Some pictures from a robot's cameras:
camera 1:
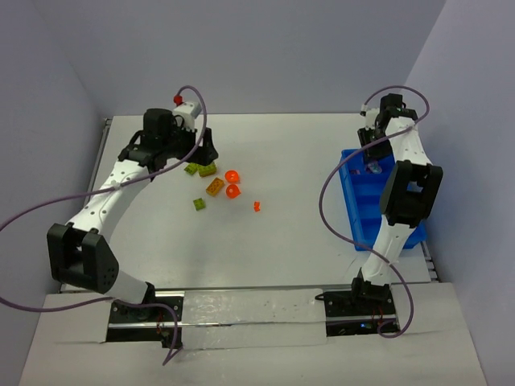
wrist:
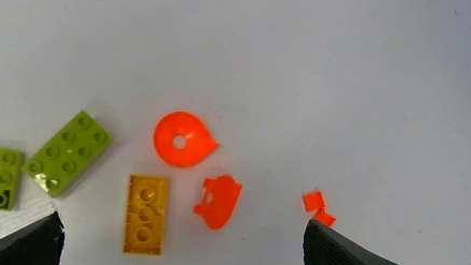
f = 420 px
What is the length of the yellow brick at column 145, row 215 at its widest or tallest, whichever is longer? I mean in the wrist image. 64 mm.
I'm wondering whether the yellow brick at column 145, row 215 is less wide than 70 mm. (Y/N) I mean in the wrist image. Y.
